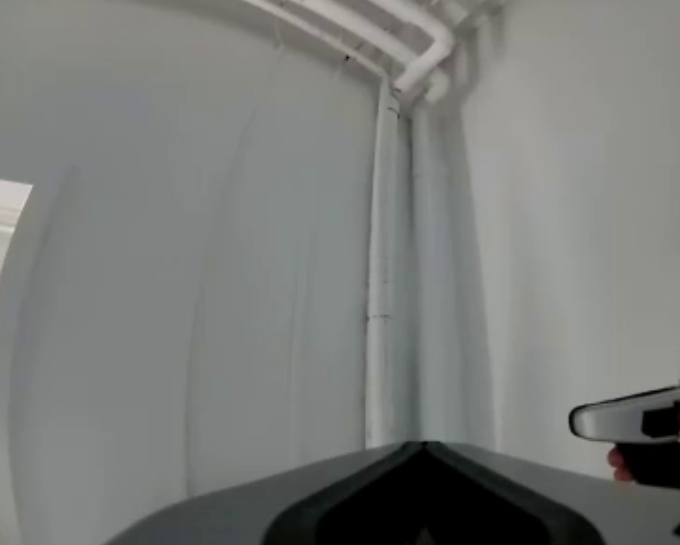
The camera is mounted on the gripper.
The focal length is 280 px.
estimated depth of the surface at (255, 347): 796 millimeters
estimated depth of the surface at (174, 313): 740 millimeters
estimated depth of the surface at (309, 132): 1115 millimeters
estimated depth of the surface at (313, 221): 1002 millimeters
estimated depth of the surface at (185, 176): 863 millimeters
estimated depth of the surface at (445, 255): 1179 millimeters
